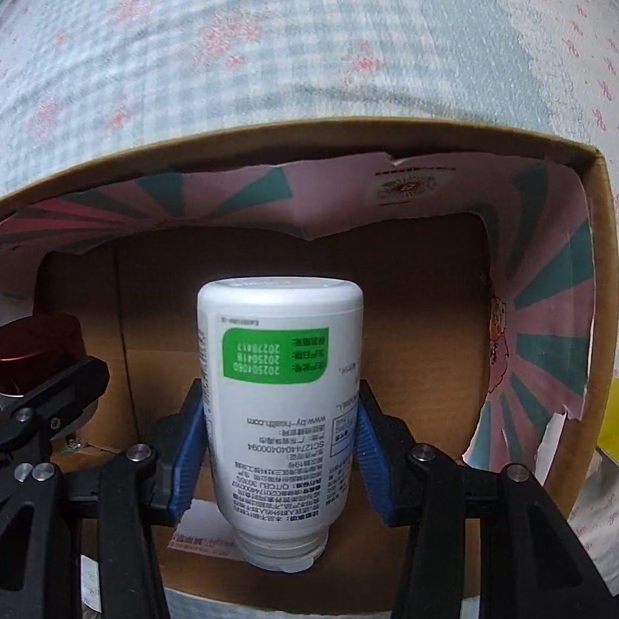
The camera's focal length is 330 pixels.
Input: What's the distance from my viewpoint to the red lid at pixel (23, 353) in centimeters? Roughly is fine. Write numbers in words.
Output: ten centimetres
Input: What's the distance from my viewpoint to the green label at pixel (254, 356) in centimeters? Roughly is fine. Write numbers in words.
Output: eight centimetres
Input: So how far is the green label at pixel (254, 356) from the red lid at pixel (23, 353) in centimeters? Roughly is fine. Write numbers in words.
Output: ten centimetres
